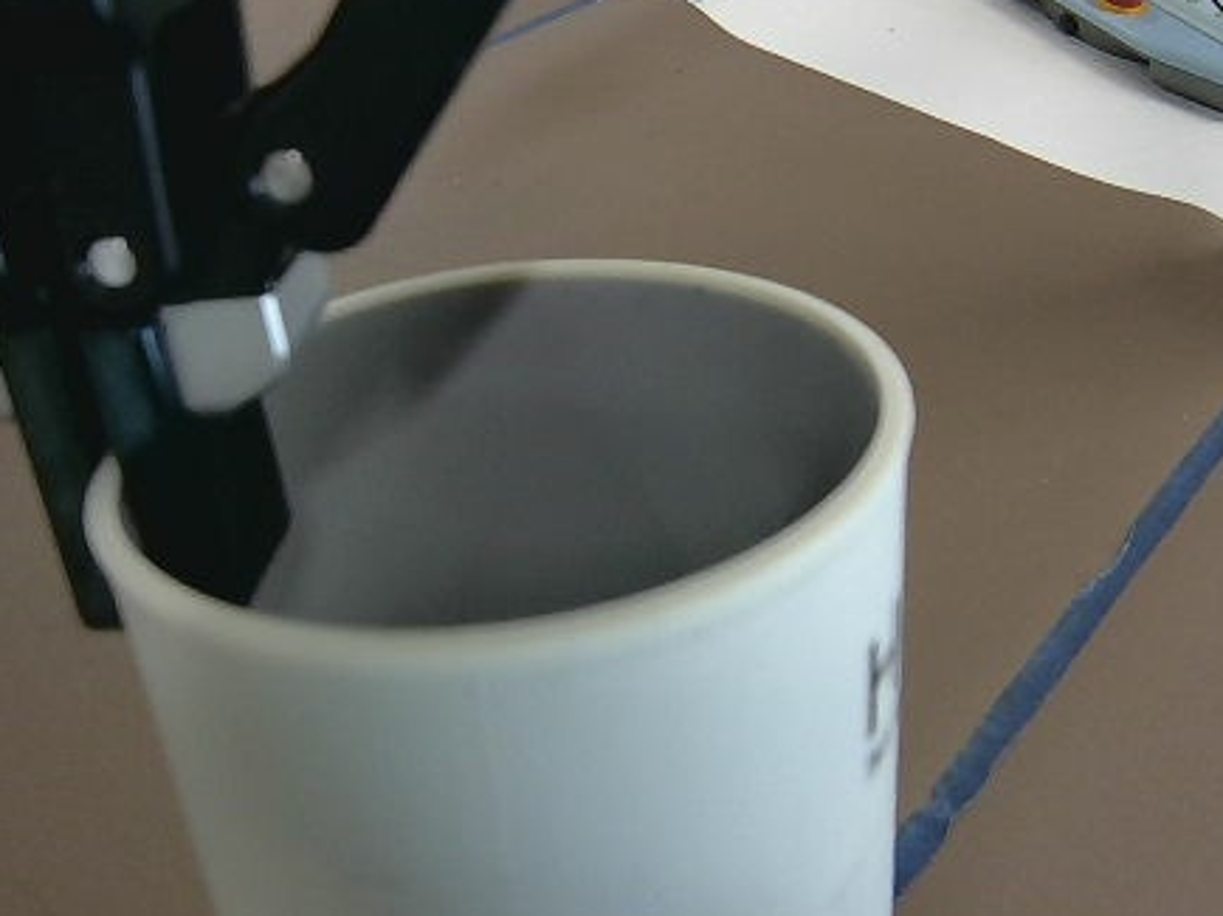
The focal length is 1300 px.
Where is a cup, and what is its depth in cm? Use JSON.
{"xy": [534, 751], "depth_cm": 11.4}
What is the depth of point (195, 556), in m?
0.148
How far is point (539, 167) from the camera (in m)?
0.594
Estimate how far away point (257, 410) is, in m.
0.151
